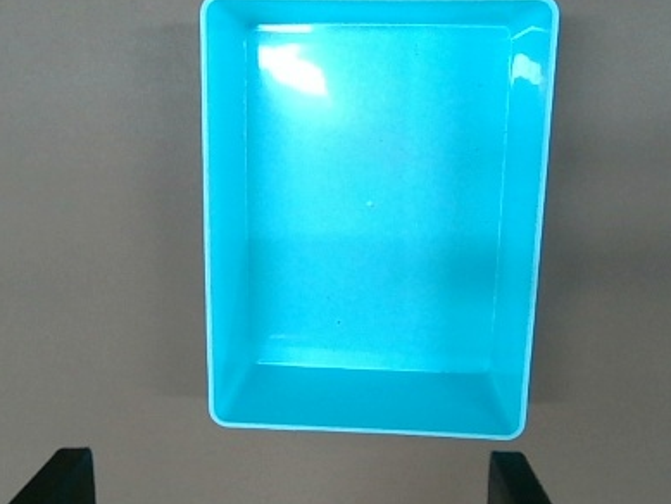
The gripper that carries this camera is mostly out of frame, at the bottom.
Prompt: Determine the displacement, expressed in the gripper frame, that brings the fingertips to the blue container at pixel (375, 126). [inches]
Response: Right 1.8 in, up 4.7 in, forward 16.1 in.

